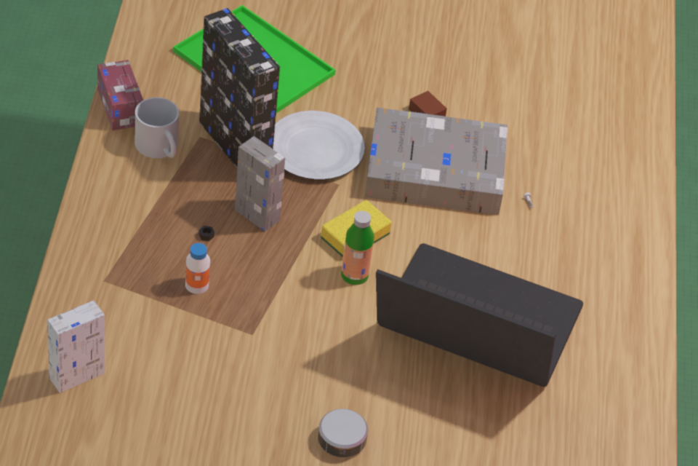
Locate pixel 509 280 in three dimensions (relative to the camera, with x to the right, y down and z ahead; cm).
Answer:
(30.0, 8.9, 364.2)

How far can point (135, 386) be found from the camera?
340.7cm

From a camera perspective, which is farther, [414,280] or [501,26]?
[501,26]

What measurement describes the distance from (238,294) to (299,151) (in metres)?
0.397

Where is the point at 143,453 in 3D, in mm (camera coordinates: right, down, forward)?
(-349, 374, 3311)

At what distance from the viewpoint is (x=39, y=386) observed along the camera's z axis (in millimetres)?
3389

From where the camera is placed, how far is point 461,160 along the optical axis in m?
3.786

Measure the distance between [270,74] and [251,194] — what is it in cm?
22.9

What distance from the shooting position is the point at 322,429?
3.334m

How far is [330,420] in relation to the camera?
10.990 ft

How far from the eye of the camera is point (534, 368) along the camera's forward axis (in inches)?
135.24

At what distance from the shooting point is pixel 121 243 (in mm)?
3636

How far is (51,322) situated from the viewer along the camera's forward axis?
328.5cm

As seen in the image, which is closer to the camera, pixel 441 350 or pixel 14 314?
pixel 441 350

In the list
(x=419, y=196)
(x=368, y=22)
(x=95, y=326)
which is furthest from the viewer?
(x=368, y=22)

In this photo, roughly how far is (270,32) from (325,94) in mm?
212

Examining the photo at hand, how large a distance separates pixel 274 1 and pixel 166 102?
0.473 m

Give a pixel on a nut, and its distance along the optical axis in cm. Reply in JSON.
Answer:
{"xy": [206, 230], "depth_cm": 366.9}
